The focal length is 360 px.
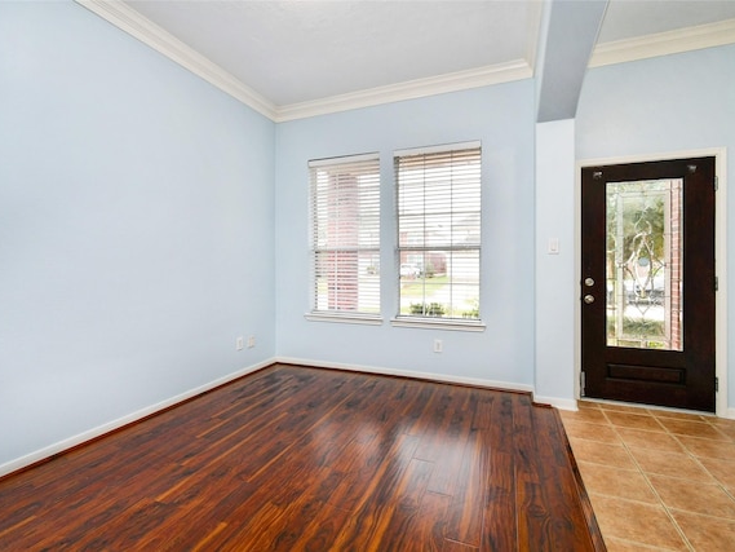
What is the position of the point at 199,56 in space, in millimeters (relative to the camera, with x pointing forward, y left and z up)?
(3184, 1513, 1972)

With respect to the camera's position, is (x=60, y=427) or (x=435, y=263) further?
(x=435, y=263)

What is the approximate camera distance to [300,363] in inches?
171

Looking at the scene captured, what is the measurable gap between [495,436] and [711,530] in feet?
3.64

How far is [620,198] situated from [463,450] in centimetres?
256

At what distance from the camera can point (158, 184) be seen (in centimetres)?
289

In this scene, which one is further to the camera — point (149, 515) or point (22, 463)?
point (22, 463)

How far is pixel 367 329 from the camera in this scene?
13.3ft

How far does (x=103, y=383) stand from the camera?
2.52 metres

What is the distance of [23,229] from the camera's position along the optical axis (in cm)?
207

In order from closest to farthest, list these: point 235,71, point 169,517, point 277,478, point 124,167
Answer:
point 169,517 → point 277,478 → point 124,167 → point 235,71

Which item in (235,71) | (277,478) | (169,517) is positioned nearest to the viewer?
(169,517)

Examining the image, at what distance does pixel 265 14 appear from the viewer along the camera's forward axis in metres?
2.67

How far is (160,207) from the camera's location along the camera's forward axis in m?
2.92

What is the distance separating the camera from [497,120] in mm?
3506

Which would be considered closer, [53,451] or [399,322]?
[53,451]

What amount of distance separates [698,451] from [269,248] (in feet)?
13.5

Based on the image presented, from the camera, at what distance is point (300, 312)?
14.2 ft

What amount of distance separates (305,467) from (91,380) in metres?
1.62

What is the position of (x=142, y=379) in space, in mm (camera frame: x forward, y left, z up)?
(2807, 1793, -823)

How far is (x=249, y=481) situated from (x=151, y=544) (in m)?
0.55

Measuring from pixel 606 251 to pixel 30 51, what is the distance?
4.45m

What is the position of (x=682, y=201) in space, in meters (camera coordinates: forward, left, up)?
(3.09, -2.61, 0.62)
